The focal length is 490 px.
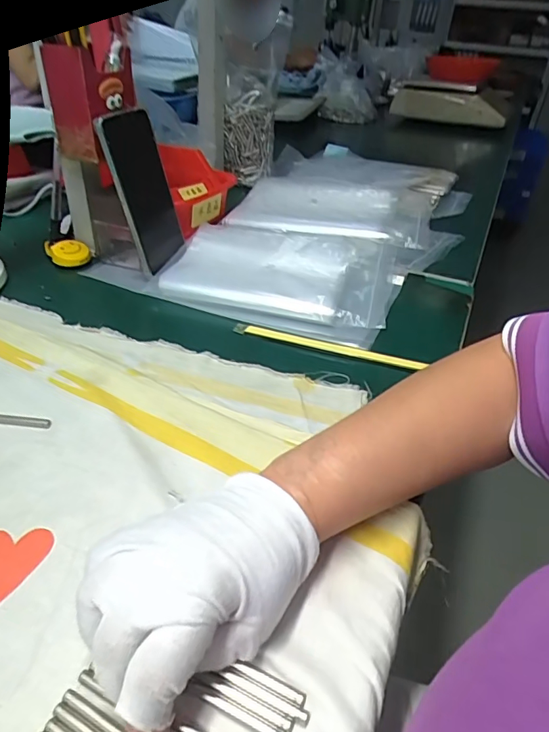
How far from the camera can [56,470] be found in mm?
325

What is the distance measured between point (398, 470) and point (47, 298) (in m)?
0.399

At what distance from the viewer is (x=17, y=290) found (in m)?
0.513

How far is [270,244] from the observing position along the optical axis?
580mm

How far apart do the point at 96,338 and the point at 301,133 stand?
0.953m

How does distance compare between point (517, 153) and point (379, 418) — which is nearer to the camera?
point (379, 418)

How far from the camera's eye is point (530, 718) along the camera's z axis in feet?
0.509

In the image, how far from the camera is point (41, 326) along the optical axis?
1.496 ft

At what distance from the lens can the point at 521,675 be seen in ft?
0.561

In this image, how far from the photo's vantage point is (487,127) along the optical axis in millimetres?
1318

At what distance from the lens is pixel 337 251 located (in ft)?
1.812

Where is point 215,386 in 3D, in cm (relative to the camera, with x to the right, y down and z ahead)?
(-4.9, 1.7, 40.5)

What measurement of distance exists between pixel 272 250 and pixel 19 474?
358 mm

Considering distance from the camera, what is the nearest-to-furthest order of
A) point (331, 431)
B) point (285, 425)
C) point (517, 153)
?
point (331, 431), point (285, 425), point (517, 153)

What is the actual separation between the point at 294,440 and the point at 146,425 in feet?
0.363

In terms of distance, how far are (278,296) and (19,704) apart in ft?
1.230

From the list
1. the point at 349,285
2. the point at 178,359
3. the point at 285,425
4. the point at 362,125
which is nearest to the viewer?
the point at 285,425

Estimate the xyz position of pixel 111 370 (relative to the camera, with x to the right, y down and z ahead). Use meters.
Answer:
(-0.137, 0.004, 0.411)

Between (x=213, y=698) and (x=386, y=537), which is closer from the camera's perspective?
(x=213, y=698)

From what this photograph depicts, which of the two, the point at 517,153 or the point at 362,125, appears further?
the point at 517,153

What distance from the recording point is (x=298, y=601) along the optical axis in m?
0.264

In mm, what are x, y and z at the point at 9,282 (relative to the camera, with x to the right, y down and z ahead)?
(-283, -89, 521)

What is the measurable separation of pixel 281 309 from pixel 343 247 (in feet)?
0.447
